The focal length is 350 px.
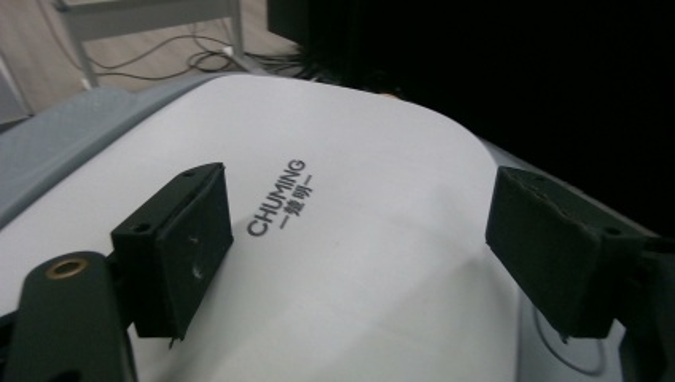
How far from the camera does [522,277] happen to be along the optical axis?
8.9cm

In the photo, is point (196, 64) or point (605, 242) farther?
point (196, 64)

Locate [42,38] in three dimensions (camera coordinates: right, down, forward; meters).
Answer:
(-1.638, -0.845, 1.904)

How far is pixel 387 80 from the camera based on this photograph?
178.4 centimetres

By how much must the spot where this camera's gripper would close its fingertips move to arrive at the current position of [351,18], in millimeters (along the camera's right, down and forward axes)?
(51, -777, 1431)

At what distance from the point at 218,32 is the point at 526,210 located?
2406 millimetres

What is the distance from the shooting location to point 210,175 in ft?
0.295

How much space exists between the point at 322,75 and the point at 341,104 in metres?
1.793

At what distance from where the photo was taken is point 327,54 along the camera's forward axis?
1.800 meters

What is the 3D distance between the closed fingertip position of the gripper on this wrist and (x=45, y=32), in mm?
2649

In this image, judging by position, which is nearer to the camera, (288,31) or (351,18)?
(351,18)

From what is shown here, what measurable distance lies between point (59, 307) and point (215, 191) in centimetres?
4.1

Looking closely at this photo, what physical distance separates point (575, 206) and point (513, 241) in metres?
0.019

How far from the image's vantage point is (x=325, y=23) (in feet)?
5.544

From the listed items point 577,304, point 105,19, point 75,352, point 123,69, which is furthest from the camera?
point 123,69

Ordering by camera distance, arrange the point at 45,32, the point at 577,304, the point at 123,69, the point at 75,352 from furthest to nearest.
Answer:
the point at 45,32, the point at 123,69, the point at 577,304, the point at 75,352

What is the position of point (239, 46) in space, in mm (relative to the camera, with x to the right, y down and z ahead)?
(-536, -790, 1884)

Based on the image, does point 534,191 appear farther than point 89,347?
Yes

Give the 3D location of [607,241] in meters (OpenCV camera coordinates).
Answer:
(0.053, 0.010, 0.067)

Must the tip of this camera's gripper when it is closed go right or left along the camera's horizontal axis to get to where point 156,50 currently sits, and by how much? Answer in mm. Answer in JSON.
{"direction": "left", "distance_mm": 1035}

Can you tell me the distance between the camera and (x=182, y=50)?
6.500ft

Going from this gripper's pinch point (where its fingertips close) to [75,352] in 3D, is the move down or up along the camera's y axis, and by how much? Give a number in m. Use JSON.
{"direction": "down", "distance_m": 0.020}

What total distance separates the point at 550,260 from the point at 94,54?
233.2cm

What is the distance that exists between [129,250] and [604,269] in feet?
0.307

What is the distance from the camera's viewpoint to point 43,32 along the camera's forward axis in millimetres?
1952

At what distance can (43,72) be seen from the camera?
1689mm

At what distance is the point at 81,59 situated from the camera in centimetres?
145.9
